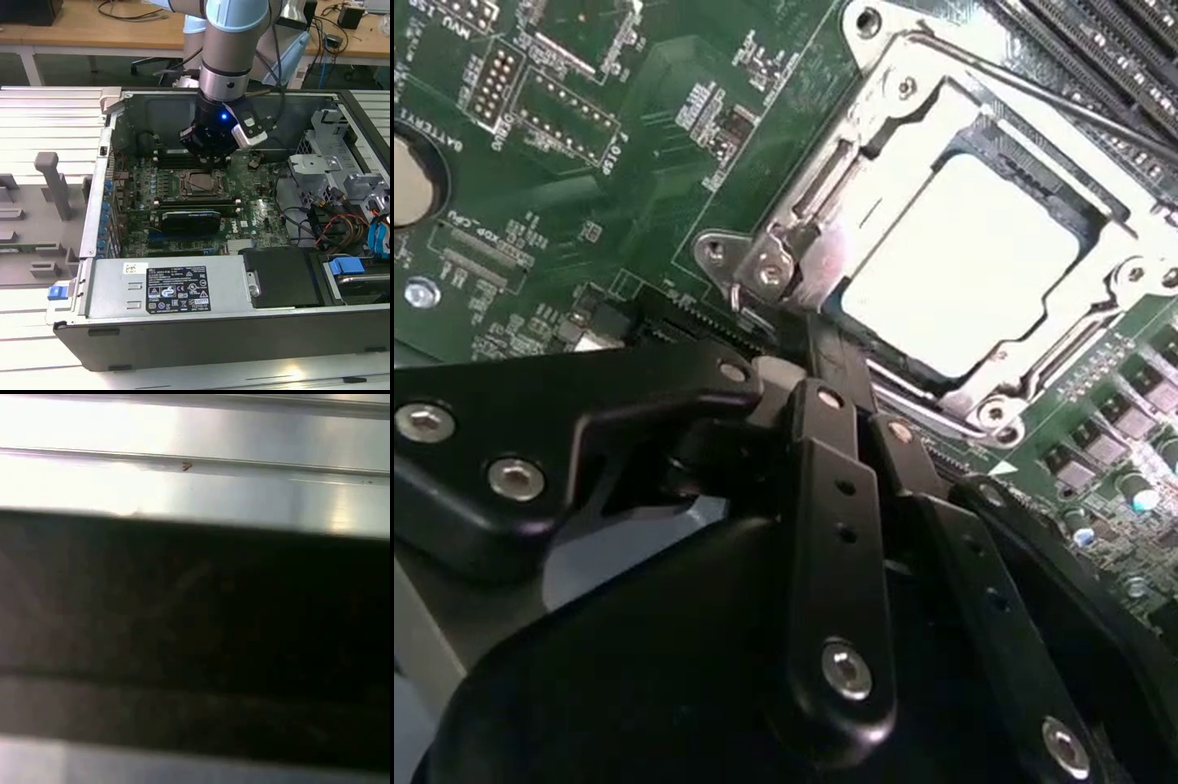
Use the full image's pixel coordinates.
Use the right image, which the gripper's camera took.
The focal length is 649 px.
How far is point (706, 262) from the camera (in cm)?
15.0
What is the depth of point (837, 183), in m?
0.137
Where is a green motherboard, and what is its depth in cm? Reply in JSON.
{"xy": [584, 99], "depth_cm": 13.2}
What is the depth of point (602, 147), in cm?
13.7
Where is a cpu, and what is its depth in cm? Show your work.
Location: (959, 270)
Endpoints: (904, 350), (1029, 195)
Size in the image = √((1029 - 904)² + (350 - 195)²) = 199 px
True size ≈ 4.4 cm
Depth = focal length · true size / size in the image = 649 · 4.4 / 199 = 14.3 cm
